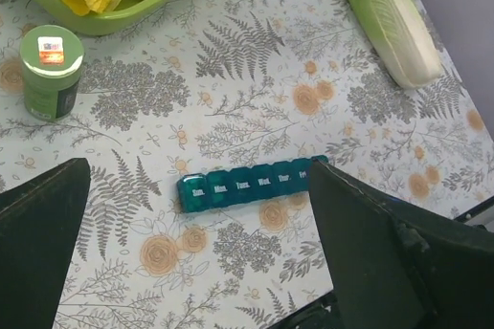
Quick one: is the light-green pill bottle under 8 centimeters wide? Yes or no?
yes
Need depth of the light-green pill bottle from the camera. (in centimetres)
30.0 centimeters.
